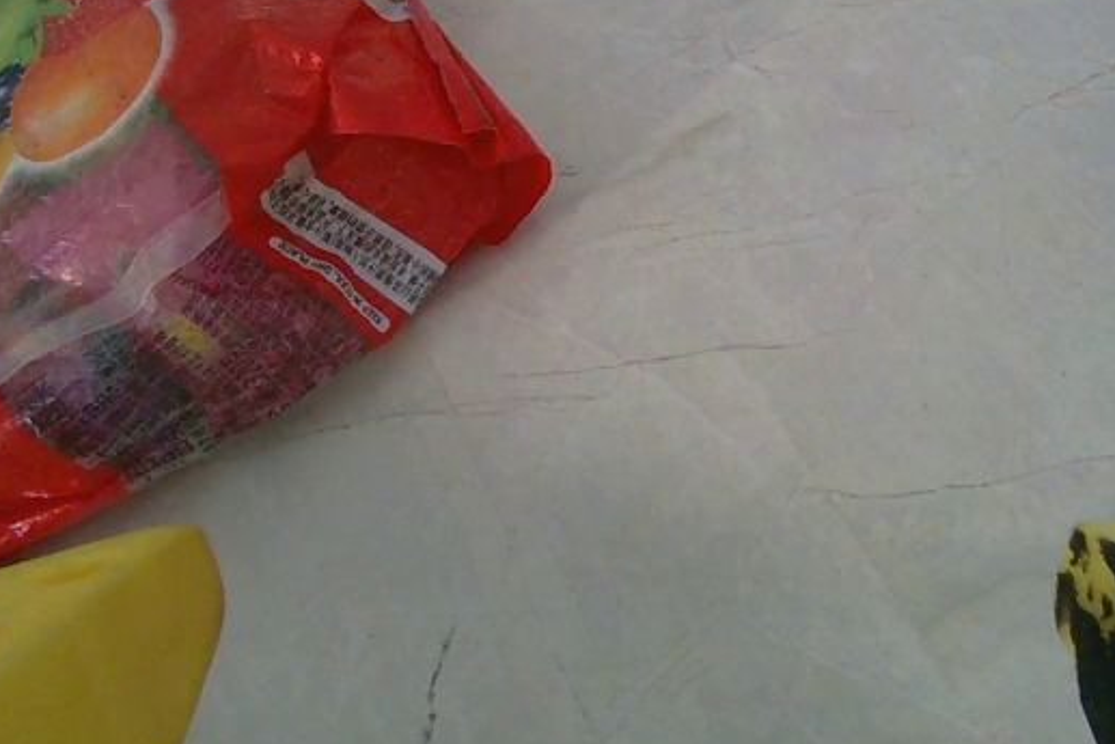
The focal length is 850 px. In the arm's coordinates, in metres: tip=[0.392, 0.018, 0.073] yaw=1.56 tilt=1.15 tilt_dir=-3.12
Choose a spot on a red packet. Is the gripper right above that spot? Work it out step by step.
Red packet: pixel (162, 184)
Going straight down, the gripper lands at: (664, 696)
Gap right in the image ≈ -0.083 m
Gap up in the image ≈ 0.071 m
Image right, in the arm's axes = (cos(yaw), sin(yaw)) = (cos(1.56), sin(1.56)) = (0.011, 1.000)
Image up, in the arm's axes = (-sin(yaw), cos(yaw)) = (-1.000, 0.011)
Move = gap right * image right + gap up * image up = -0.083 * (0.011, 1.000) + 0.071 * (-1.000, 0.011) = (-0.072, -0.082) m
Target = tip + move = (0.392, 0.018) + (-0.072, -0.082) = (0.320, -0.064) m
Distance to move = sqrt((-0.072)^2 + (-0.082)^2) = 0.109 m
Lined up (within 0.02 m)? 0.109 >= 0.02, so no
